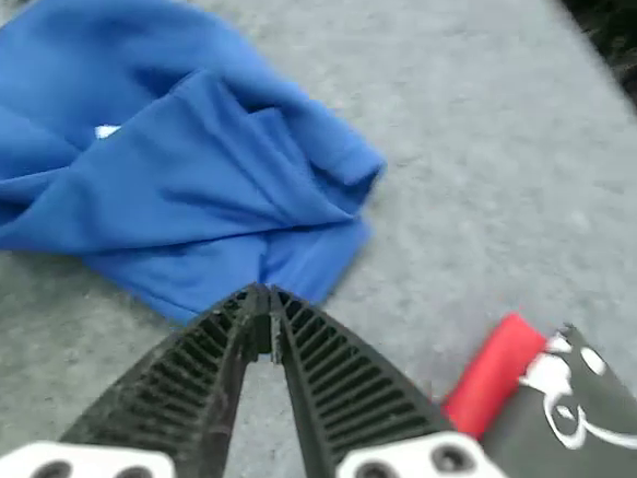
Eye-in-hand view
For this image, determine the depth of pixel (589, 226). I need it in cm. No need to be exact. Approx. 34 centimeters.
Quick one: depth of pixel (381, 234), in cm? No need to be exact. Approx. 28 centimeters.
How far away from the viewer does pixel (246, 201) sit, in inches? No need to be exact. Approx. 9 inches.
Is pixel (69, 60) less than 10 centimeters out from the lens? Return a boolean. False
